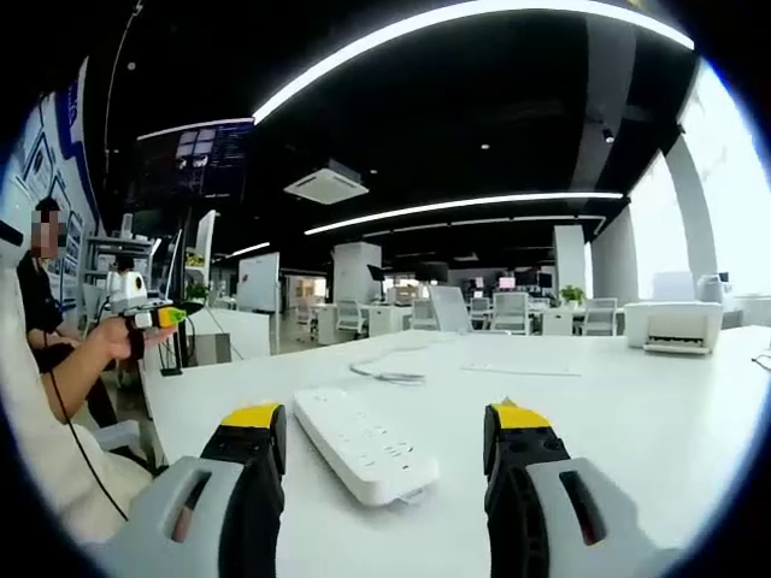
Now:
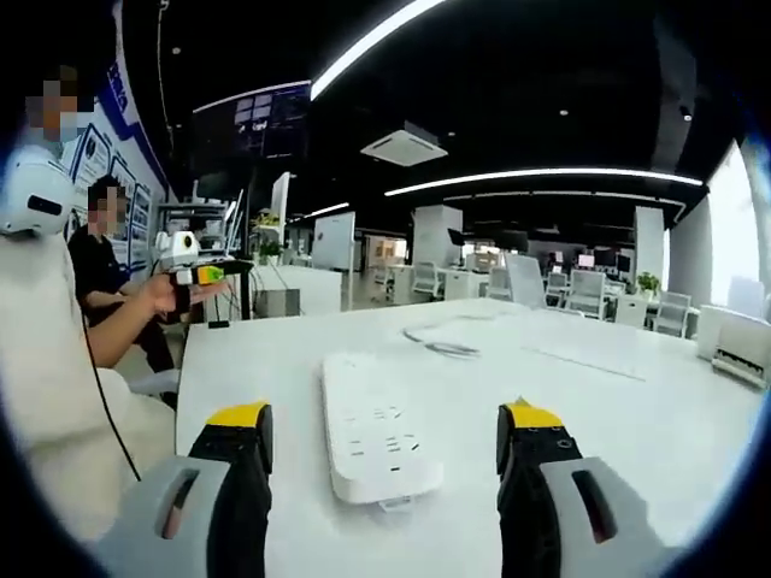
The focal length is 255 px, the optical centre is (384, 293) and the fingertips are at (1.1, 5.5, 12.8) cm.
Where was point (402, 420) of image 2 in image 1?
[390, 435]
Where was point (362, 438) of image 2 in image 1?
[366, 452]
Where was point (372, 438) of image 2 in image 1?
[373, 450]
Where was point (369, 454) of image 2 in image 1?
[378, 461]
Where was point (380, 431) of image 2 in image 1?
[376, 445]
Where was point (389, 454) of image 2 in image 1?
[394, 458]
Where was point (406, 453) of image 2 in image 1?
[406, 455]
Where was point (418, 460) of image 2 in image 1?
[421, 458]
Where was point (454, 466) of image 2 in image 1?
[446, 462]
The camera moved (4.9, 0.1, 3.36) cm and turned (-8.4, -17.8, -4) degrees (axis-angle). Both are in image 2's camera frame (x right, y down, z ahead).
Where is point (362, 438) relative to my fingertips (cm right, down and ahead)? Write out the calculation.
Same point in image 1: (366, 452)
Lens distortion: large, but it has little effect on this depth
Without the rotation = (366, 452) rotated by (8.4, 17.8, 4) degrees = (435, 408)
Disparity in x = 435 − 362 = 73 px
Pixels from centre = 435 − 384 = 51 px
Depth = (focal length × move right − pixels from centre × move ahead) ÷ disparity = (255 × 4.9 − 51 × 3.36) ÷ 73 = (1249.5 − 171.36) ÷ 73 = 1078.14 ÷ 73 = 14.8 cm
Right of the camera ≈ -1.5 cm
Down from the camera ≈ 9.6 cm
From the fingertips = (right, down, depth) − fingertips = (-1.5, 9.6, 14.8) − (1.1, 5.5, 12.8) = (-2.6, 4.1, 2.0) cm
Would closing now pinch that exact spot? no
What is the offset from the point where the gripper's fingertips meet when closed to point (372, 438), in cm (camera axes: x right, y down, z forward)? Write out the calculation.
Same point in image 1: (373, 450)
Lens distortion: large, but it has little effect on this depth
Without the rotation = (373, 450) rotated by (8.4, 17.8, 4) degrees = (442, 407)
Disparity in x = 442 − 372 = 70 px
Pixels from centre = 442 − 384 = 58 px
Depth = (focal length × move right − pixels from centre × move ahead) ÷ disparity = (255 × 4.9 − 58 × 3.36) ÷ 70 = (1249.5 − 194.88) ÷ 70 = 1054.62 ÷ 70 = 15.1 cm
Right of the camera ≈ -0.8 cm
Down from the camera ≈ 9.8 cm
From the fingertips = (right, down, depth) − fingertips = (-0.8, 9.8, 15.1) − (1.1, 5.5, 12.8) = (-1.9, 4.3, 2.3) cm
Would closing now pinch that exact spot? no
